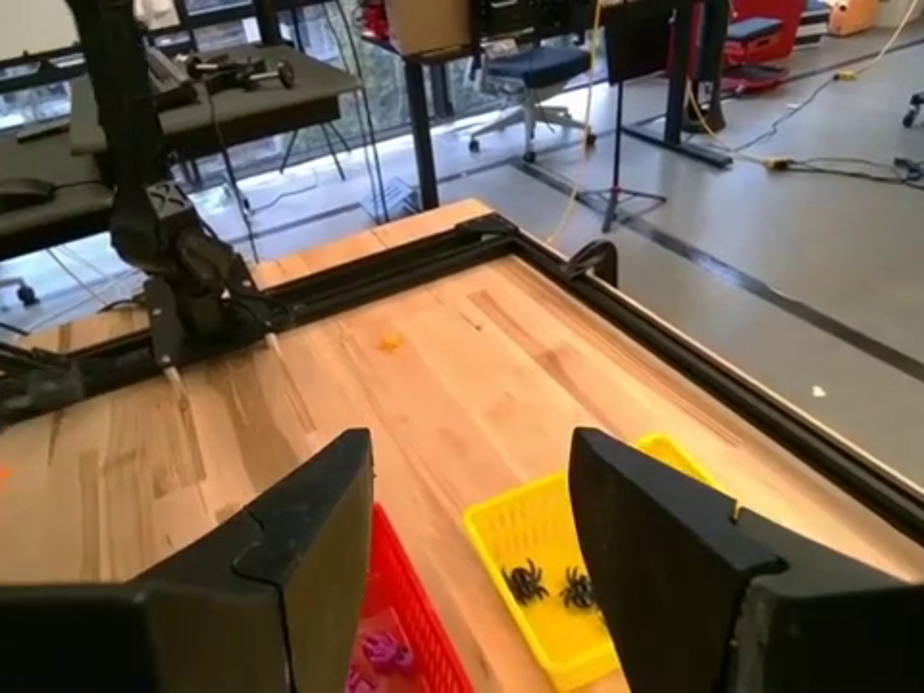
For the red basket located at 395,595, give the up-or-down offset from the gripper's boresight in the wrist image. Measure in centimetres. Tell me briefly. Answer: A correction of 22.9 cm down.
Determine the axial distance between the fingertips and the red basket located at 395,595. Measure in centimetres. Tell me briefly. Answer: About 21.5 cm, forward only.
Relative to the TCP, is the red basket located at 395,595 off to the right? True or false? Answer: false
